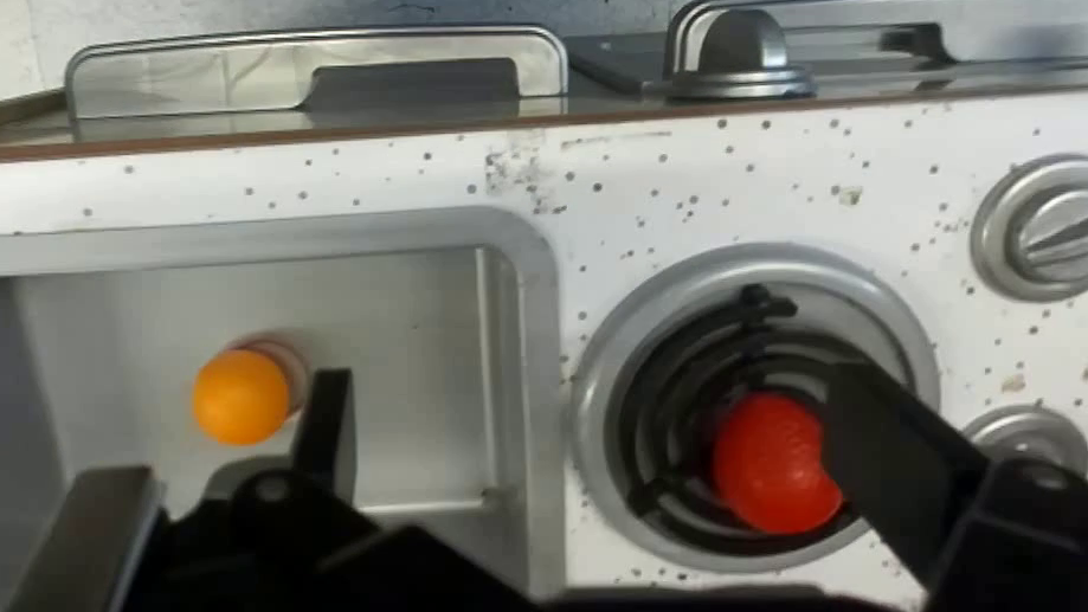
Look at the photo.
If a vertical crop line were drawn between the burner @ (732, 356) and the paler orange ball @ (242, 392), which side, right or left, should you keep to retain the burner?
Answer:
right
The arm sets a ruler down so it separates the burner from the paler orange ball. Which side of the ruler is the burner on in the image, left or right?
Answer:
right
Once the photo is flipped top to bottom, which side of the frame holds the knob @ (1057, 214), right or left?
Answer:
right
